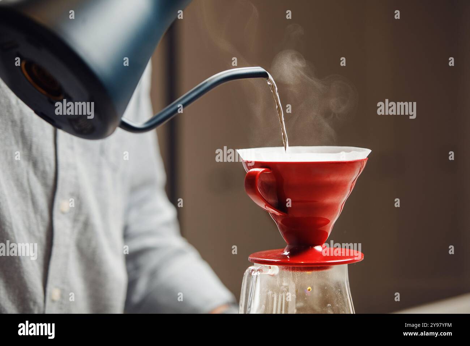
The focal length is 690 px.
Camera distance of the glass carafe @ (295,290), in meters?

About 0.644 m.

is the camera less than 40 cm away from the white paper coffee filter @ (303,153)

no

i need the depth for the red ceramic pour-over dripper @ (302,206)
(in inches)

Depth: 24.8 in.

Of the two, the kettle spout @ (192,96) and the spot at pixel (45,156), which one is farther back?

Looks like the spot at pixel (45,156).

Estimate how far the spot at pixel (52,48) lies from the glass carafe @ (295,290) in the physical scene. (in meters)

About 0.306 m, straight-line.

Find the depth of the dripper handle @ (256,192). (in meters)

I'd say 0.613 m.

